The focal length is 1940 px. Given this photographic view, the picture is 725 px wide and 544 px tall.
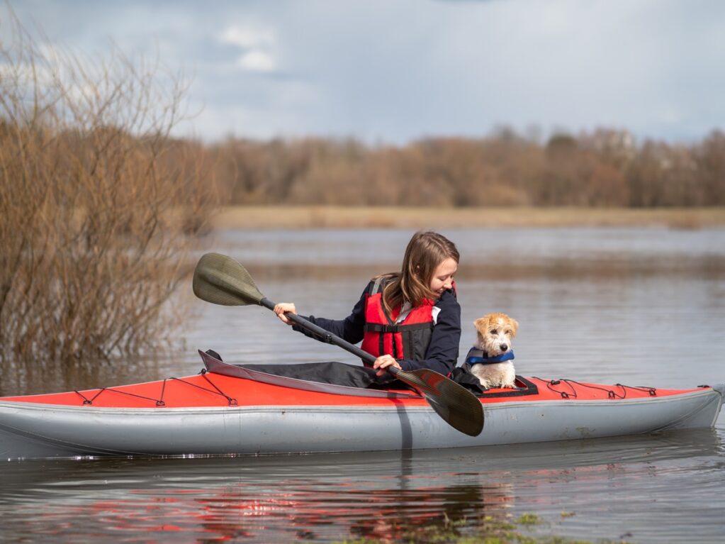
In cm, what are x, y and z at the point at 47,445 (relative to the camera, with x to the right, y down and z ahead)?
(-167, 92, 1031)

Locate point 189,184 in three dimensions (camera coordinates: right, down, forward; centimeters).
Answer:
(-156, -79, 1752)

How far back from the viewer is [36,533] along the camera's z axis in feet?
26.6

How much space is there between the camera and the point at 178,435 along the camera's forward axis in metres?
10.4

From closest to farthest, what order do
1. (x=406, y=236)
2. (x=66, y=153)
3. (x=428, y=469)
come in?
(x=428, y=469)
(x=66, y=153)
(x=406, y=236)

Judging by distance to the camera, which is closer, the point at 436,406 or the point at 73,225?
the point at 436,406

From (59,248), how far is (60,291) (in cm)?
47

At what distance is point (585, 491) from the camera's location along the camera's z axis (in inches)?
368

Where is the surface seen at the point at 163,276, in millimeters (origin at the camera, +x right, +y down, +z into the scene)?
(-1787, 38, 17407)

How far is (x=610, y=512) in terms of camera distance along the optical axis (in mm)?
8539

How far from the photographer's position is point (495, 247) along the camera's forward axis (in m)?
53.4

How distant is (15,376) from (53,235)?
3.99 ft

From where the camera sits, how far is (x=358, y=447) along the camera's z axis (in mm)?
10813

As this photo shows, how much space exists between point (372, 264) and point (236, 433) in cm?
3018

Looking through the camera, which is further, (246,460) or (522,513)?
(246,460)

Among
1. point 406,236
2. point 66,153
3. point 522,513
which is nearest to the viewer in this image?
point 522,513

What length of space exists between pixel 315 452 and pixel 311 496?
1610 millimetres

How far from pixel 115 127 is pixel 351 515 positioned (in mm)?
8278

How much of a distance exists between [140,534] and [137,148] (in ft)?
28.6

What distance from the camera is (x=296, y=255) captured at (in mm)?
46938

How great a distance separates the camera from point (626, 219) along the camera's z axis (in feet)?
243

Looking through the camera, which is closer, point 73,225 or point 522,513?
point 522,513

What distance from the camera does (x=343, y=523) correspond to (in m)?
8.30
